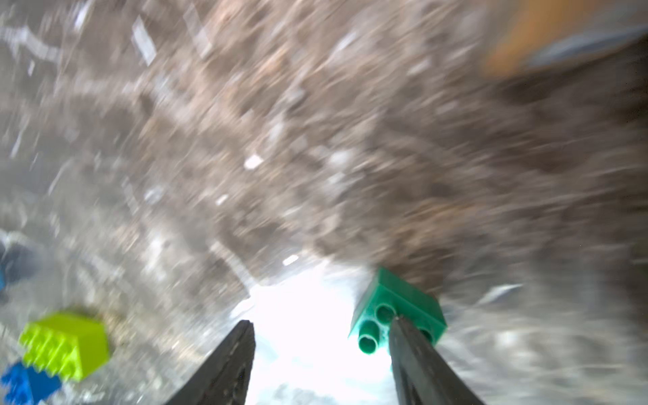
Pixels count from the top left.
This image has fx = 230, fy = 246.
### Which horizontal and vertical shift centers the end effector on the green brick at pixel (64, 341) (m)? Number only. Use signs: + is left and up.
(0.198, -0.078)

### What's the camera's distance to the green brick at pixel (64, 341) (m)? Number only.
0.172

